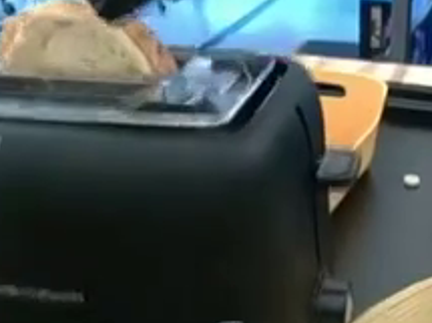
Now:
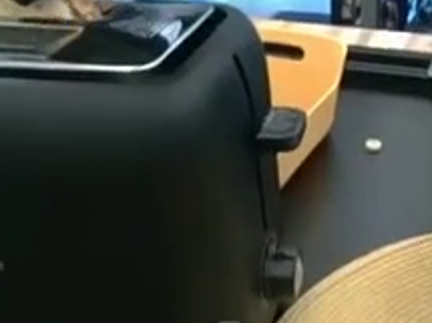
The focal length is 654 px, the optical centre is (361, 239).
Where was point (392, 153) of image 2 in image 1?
[429, 188]
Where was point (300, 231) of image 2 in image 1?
[345, 264]
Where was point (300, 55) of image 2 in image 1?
[341, 92]
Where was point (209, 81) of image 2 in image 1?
[275, 131]
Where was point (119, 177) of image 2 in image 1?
[196, 220]
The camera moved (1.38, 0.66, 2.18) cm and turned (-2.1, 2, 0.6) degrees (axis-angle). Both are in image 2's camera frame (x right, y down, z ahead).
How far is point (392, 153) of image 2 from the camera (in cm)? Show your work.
In image 1: (429, 188)
Lens distortion: small
Corrected for the turn = (429, 188) rotated by (2.1, -2, -0.6) degrees = (406, 163)
Disparity in x = 406 - 392 = 14 px
Pixels from centre = 406 - 361 = 45 px
Depth = (focal length × move right - pixels from centre × move ahead) / disparity = (654 × 1.38 - 45 × 2.18) / 14 = (902.52 - 98.1) / 14 = 804.42 / 14 = 57.5 cm
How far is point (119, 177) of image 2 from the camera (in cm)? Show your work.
In image 1: (196, 220)
Lens distortion: small
Corrected for the turn = (196, 220) rotated by (2.1, -2, -0.6) degrees = (171, 198)
Disparity in x = 171 - 119 = 52 px
Pixels from centre = 171 - 361 = -190 px
Depth = (focal length × move right - pixels from centre × move ahead) / disparity = (654 × 1.38 - (-190) × 2.18) / 52 = (902.52 - (-414.2)) / 52 = 1316.72 / 52 = 25.3 cm
